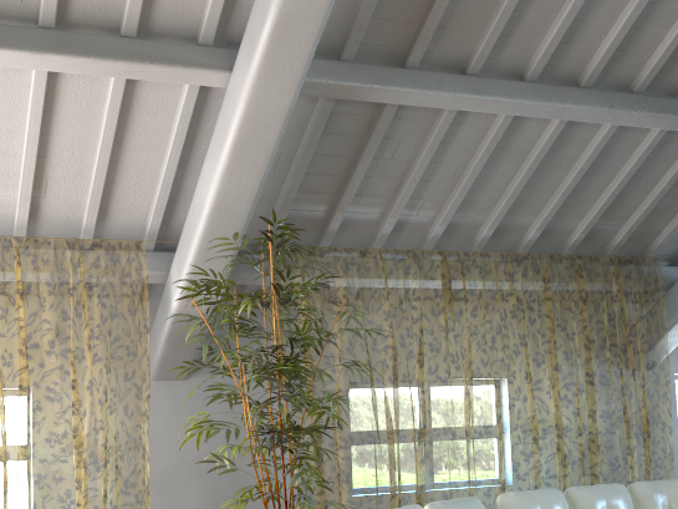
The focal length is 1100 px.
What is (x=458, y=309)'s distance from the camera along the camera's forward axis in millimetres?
13862

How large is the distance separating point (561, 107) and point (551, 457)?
23.8 feet

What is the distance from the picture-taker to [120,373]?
1368 centimetres

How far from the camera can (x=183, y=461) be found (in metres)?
8.46

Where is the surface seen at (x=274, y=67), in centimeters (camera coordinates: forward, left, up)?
(598, 34, 99)

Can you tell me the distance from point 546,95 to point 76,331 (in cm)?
761

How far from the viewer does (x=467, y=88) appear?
6.95m

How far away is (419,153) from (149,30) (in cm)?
214

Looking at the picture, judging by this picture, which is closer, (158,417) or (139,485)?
(158,417)

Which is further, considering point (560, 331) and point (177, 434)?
point (560, 331)

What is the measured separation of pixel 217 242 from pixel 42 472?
7.39 metres

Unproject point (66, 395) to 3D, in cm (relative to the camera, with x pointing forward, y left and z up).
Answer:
(1376, 331, -172)

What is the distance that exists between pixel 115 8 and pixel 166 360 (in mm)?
2934

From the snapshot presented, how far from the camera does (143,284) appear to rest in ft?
45.6

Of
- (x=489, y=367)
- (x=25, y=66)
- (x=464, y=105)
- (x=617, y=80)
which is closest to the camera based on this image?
(x=25, y=66)

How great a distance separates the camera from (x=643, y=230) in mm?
9114

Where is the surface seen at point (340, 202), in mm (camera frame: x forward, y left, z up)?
(7929, -14, 370)

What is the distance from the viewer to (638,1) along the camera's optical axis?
6.78 meters

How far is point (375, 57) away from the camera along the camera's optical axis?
6.88 m

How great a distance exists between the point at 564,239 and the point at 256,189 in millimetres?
3226

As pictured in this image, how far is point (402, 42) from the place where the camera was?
681 centimetres

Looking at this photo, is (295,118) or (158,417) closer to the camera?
(295,118)

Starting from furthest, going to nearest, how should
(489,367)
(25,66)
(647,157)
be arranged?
1. (489,367)
2. (647,157)
3. (25,66)
